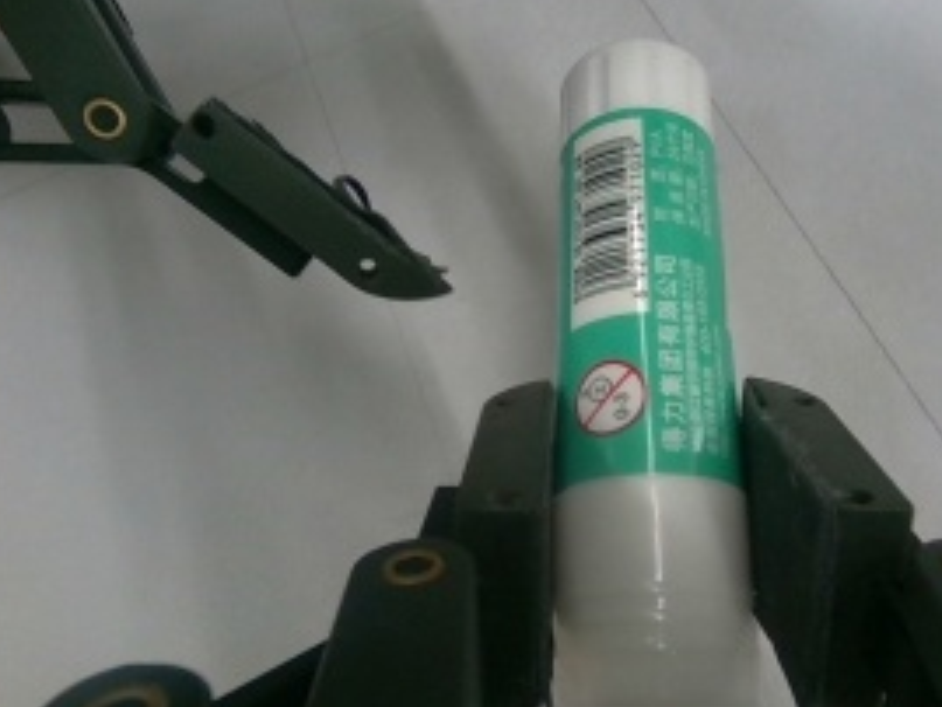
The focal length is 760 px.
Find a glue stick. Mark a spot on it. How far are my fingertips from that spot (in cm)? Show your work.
Where the fingertips would meet: pixel (639, 459), depth ~ 11.2 cm
Glue stick: pixel (646, 351), depth ~ 8.3 cm
Ahead = object depth - fingertip depth = 8.3 - 11.2 = -2.9 cm
Right of the fingertips ~ -0.2 cm
Down from the fingertips ~ -1.4 cm
Total distance = sqrt(ahead**2 + right**2 + down**2) = sqrt((-2.9)**2 + (-0.2)**2 + (-1.4)**2) = 3.2 cm
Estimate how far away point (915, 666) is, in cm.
6.6
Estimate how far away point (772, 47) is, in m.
0.19
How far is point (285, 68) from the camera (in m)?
0.22
